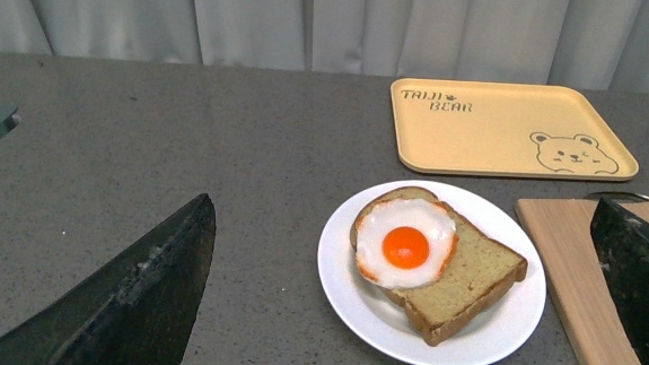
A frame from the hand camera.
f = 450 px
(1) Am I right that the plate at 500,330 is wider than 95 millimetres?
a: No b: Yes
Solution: b
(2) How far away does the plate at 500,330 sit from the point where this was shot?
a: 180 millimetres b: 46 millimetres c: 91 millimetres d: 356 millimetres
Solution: d
